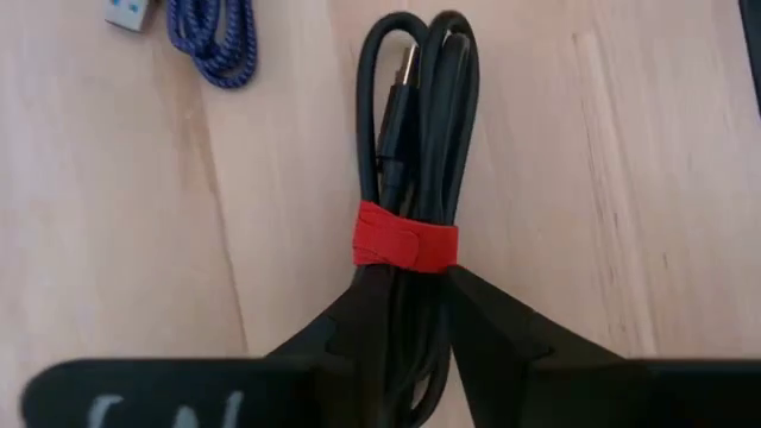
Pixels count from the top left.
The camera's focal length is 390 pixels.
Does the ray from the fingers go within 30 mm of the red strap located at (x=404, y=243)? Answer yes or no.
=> Yes.
